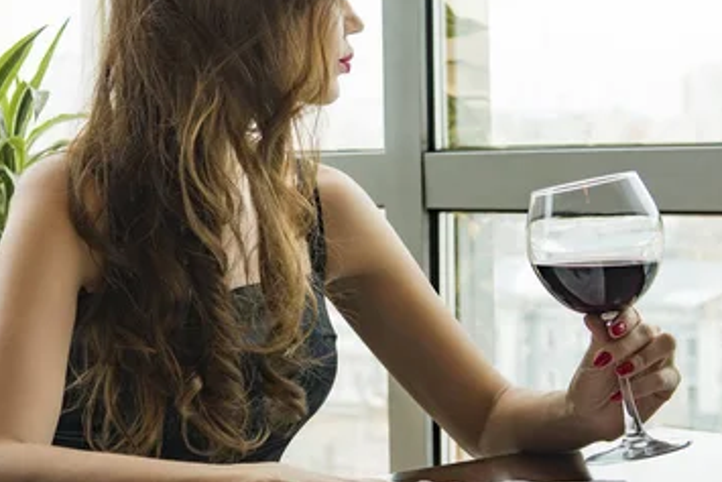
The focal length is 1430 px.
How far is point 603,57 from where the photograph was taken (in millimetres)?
2537

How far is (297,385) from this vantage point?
1728 mm

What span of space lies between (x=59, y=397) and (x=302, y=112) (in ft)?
1.75

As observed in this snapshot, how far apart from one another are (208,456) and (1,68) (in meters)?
1.30

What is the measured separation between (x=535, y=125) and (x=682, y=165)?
0.39m

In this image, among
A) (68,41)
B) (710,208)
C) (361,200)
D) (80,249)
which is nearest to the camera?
(80,249)

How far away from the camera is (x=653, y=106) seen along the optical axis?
96.4 inches

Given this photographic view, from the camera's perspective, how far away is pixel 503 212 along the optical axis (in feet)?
8.51

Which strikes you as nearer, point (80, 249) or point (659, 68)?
point (80, 249)

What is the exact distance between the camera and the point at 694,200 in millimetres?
2286

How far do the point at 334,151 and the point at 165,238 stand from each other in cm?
139

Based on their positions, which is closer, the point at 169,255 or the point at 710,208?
the point at 169,255

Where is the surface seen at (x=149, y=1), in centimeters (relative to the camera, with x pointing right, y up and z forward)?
(-25, 29, 170)

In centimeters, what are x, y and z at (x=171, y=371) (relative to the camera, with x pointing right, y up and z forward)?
(-21, -14, 158)

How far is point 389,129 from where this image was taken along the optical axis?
280cm

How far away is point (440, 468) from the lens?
138 cm

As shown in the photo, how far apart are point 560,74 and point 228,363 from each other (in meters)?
1.20

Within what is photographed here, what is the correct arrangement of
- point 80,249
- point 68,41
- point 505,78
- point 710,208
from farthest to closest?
point 68,41 > point 505,78 > point 710,208 > point 80,249

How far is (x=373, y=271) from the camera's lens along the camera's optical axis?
1861 millimetres

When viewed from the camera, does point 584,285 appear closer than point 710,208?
Yes

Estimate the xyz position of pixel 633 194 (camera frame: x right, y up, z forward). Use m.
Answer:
(0.25, 0.04, 1.29)

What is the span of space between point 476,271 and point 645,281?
1.43 metres

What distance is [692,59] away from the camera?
7.89 feet
